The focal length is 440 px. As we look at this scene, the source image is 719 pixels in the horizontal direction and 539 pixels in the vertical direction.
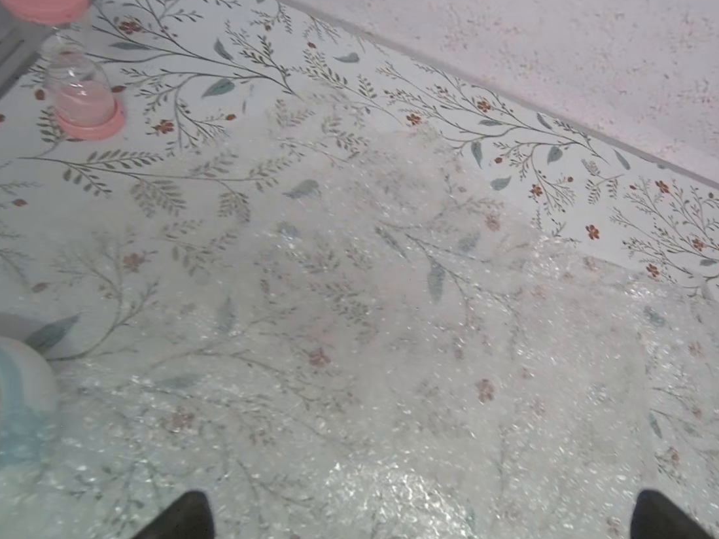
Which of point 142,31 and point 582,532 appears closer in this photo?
point 582,532

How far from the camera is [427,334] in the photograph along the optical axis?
0.330m

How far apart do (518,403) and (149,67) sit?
391 millimetres

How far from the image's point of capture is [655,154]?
0.488 metres

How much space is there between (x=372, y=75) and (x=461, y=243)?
0.191 metres

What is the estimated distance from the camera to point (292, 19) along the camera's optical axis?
455mm

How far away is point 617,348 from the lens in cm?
35.7

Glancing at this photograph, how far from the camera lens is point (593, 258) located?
396 mm

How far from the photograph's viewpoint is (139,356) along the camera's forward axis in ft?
0.959

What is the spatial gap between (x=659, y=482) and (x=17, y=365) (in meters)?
0.427

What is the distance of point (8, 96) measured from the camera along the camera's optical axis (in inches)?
14.06

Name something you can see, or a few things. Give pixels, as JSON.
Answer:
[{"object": "pink hourglass", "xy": [68, 53]}]

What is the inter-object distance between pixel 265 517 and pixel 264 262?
0.154 meters

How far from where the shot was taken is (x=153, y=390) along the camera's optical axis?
0.934 ft

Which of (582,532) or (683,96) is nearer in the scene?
(582,532)

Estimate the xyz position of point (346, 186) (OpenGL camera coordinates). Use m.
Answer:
(-0.009, 0.065, -0.376)

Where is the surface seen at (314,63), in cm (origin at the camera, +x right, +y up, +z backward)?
(-4.0, 18.6, -43.4)

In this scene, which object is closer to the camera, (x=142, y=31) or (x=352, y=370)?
(x=352, y=370)
